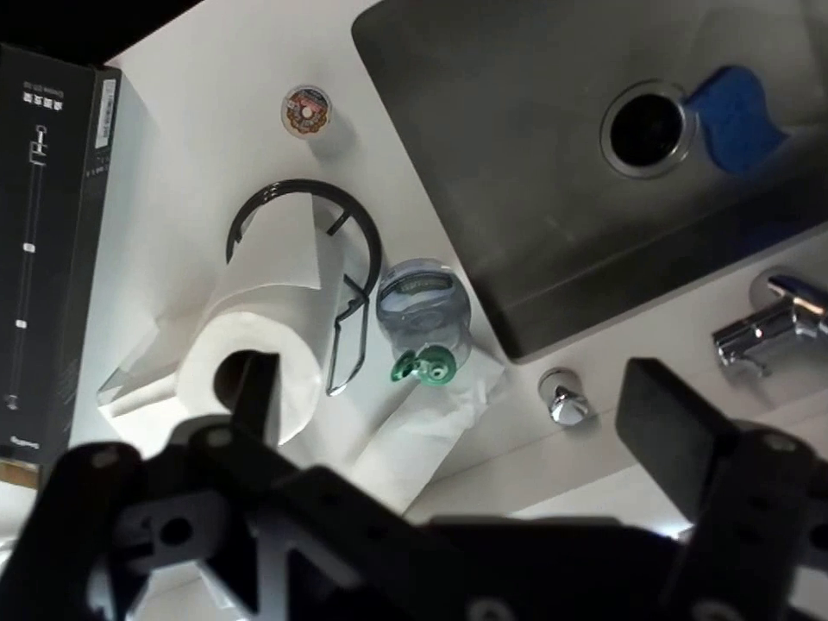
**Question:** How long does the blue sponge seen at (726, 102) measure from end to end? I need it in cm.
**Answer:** close to 12.1 cm

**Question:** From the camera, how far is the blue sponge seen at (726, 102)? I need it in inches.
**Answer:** 28.5 in from the camera.

